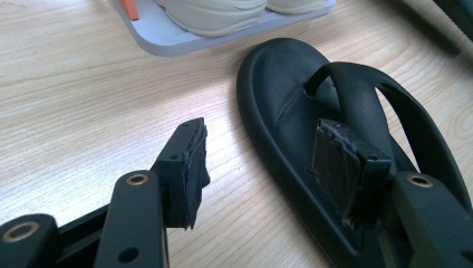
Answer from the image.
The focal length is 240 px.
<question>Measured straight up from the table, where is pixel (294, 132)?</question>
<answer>Roughly 1.5 cm</answer>
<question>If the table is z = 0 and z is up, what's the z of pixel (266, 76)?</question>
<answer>Roughly 1.8 cm</answer>
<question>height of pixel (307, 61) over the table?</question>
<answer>Roughly 1.9 cm</answer>
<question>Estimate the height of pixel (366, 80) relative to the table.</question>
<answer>Roughly 5.9 cm</answer>
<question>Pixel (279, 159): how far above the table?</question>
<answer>Roughly 1.9 cm</answer>
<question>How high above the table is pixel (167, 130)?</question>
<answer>Roughly 0.0 cm</answer>
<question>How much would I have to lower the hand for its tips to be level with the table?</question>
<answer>Roughly 6.5 cm</answer>
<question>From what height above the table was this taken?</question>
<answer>Roughly 15.9 cm</answer>
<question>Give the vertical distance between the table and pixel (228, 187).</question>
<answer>Roughly 0.0 cm</answer>
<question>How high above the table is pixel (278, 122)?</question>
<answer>Roughly 1.6 cm</answer>
